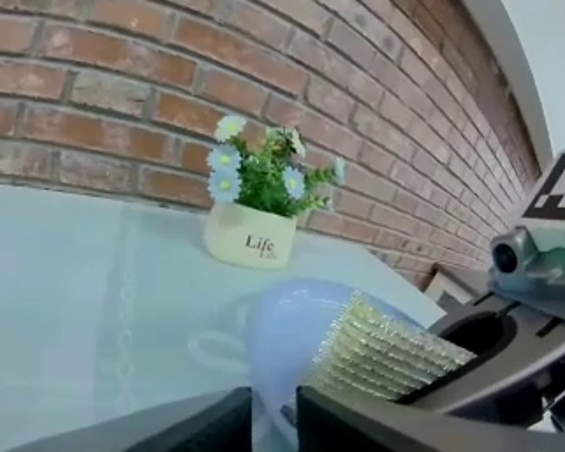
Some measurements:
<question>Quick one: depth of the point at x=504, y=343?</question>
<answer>9.6 centimetres</answer>
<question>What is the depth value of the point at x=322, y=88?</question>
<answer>47.1 centimetres</answer>
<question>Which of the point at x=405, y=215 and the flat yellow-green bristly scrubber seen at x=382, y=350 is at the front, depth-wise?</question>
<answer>the flat yellow-green bristly scrubber seen at x=382, y=350</answer>
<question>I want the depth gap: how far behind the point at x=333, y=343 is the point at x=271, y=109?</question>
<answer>33.2 centimetres</answer>
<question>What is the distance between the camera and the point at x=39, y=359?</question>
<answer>11.4 centimetres</answer>
